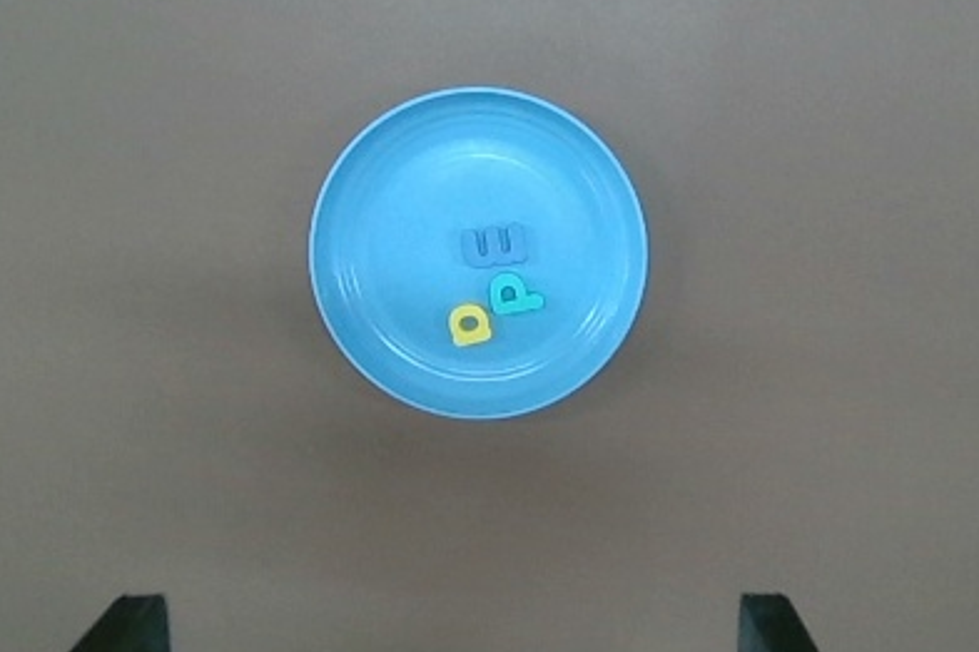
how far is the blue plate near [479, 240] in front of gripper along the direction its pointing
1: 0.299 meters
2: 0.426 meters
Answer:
2
